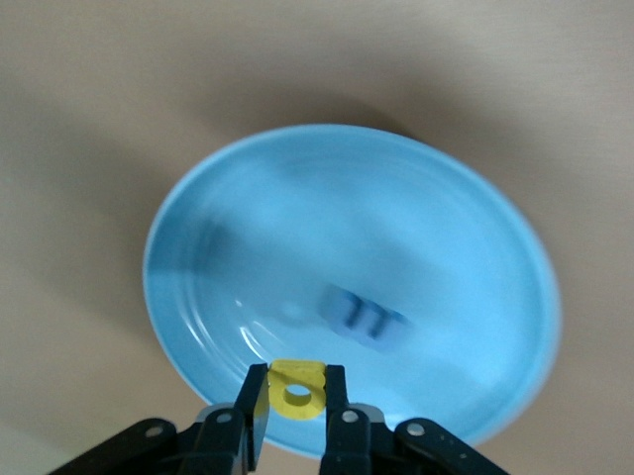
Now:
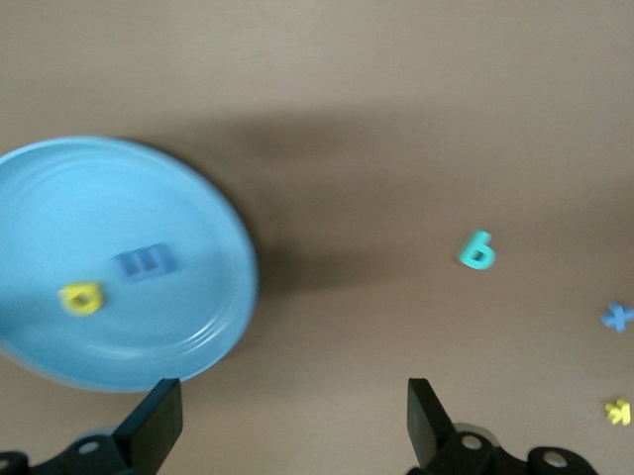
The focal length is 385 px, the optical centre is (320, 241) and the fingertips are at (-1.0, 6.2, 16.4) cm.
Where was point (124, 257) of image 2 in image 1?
[354, 302]
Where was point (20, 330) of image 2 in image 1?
[164, 270]
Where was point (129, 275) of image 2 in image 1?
[346, 324]
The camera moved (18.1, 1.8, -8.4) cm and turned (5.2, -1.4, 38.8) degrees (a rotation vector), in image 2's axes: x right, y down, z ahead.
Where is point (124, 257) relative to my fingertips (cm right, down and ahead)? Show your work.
Match in image 1: (354, 302)
Lens distortion: small
With the camera's turn undone = (354, 302) rotated by (-5.2, 1.4, -38.8) degrees = (406, 297)
Disparity in x = 406 - 124 = 282 px
Pixels from centre = 406 - 320 = 86 px
Depth = (focal length × move right - pixels from centre × move ahead) / disparity = (385 × 18.1 - 86 × (-8.4)) / 282 = (6968.5 - (-722.4)) / 282 = 7690.9 / 282 = 27.3 cm
Right of the camera = (x - centre x) × depth / focal length = (124 - 320) × 27.3 / 385 = -13.9 cm
Down from the camera = (y - centre y) × depth / focal length = (257 - 241) × 27.3 / 385 = 1.1 cm
From the fingertips = (right, down, depth) - fingertips = (-13.9, 1.1, 27.3) - (-1.0, 6.2, 16.4) = (-12.9, -5.1, 10.9) cm
Between the fingers? no
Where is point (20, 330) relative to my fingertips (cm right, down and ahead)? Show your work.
Match in image 1: (164, 270)
Lens distortion: small
With the camera's turn undone = (164, 270) rotated by (-5.2, 1.4, -38.8) degrees = (235, 393)
Disparity in x = 235 - 20 = 215 px
Pixels from centre = 235 - 320 = -85 px
Depth = (focal length × move right - pixels from centre × move ahead) / disparity = (385 × 18.1 - (-85) × (-8.4)) / 215 = (6968.5 - 714) / 215 = 6254.5 / 215 = 29.1 cm
Right of the camera ≈ -22.9 cm
Down from the camera ≈ 6.8 cm
From the fingertips = (right, down, depth) - fingertips = (-22.9, 6.8, 29.1) - (-1.0, 6.2, 16.4) = (-21.9, 0.6, 12.7) cm
Between the fingers? no
